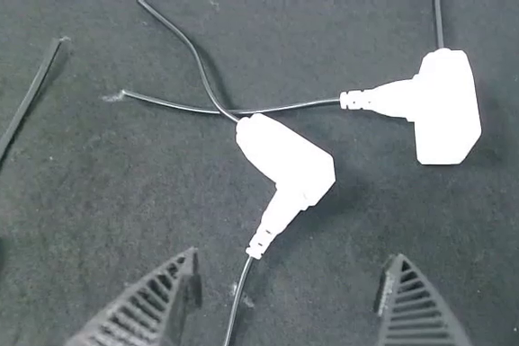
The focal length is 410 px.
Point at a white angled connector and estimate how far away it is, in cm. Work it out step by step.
Location: (437, 99)
Endpoints: (403, 80), (442, 164)
Apparent size = sqrt((442 - 403)^2 + (164 - 80)^2) = 93 px
Physical size ≈ 4.5 cm
Distance from the camera = focal length * physical size / apparent size = 410 * 4.5 / 93 = 19.8 cm
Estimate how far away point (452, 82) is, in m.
0.183
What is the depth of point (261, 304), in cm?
20.5
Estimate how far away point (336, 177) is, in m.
0.216
